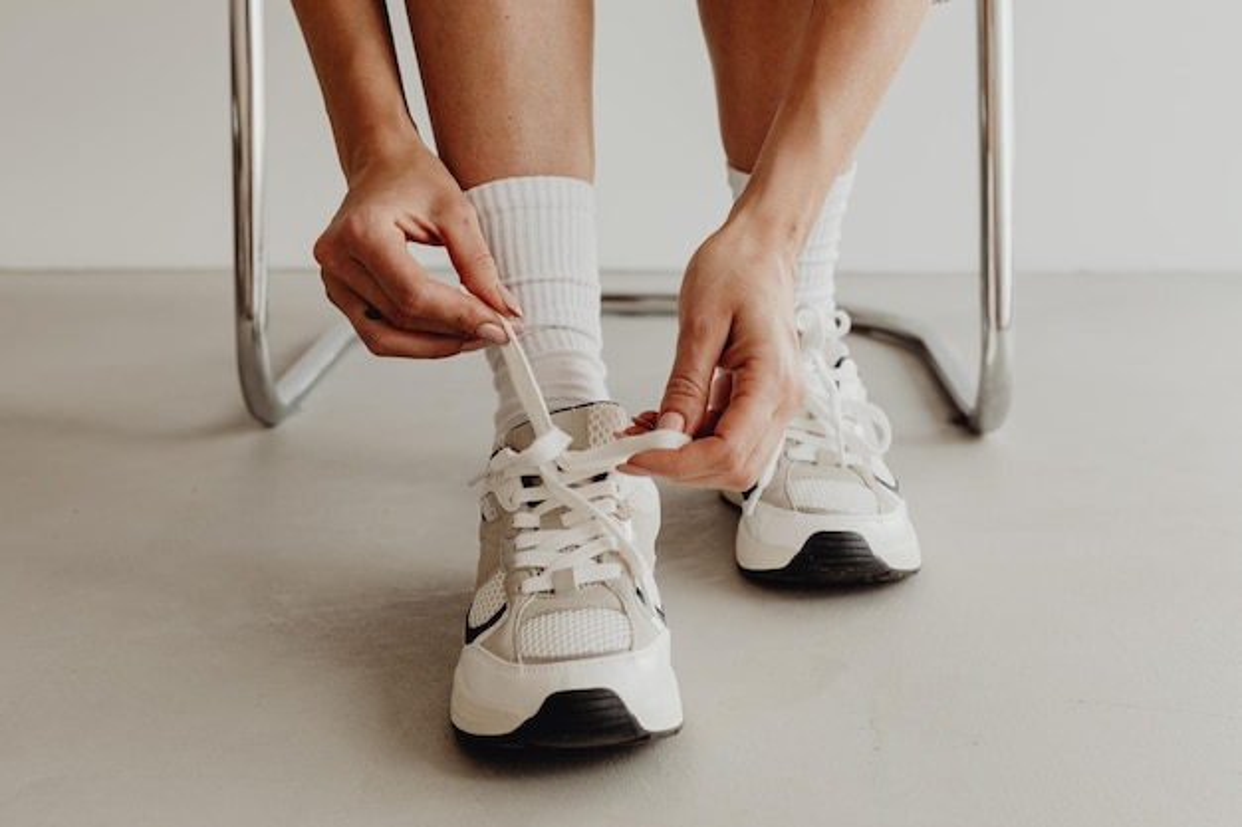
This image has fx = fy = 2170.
Input: For my lab report, what is the width of the white sneaker seen at (566,588)? No need to be exact. Reply in plain English.
Output: The true width of the white sneaker seen at (566,588) is 94 mm.
Input: Give me the depth of the white sneaker seen at (566,588). No need to be exact. Reply in plain English.
Output: The range from the camera to the white sneaker seen at (566,588) is 1148 mm.
Input: What's the range from the camera to the white ribbed sock seen at (546,286)? No need to be exact. Reply in plain English.
Output: Along the camera's viewing axis, the white ribbed sock seen at (546,286) is 1204 mm out.
Input: depth from camera for the sock cuff seen at (532,195)
No need to be exact. Reply in plain English.
Output: The range from the camera to the sock cuff seen at (532,195) is 1194 mm.
Input: What does the sock cuff seen at (532,195) measure lengthwise? No need to be exact. Reply in plain English.
Output: Measured along its longest side, the sock cuff seen at (532,195) is about 70 mm.
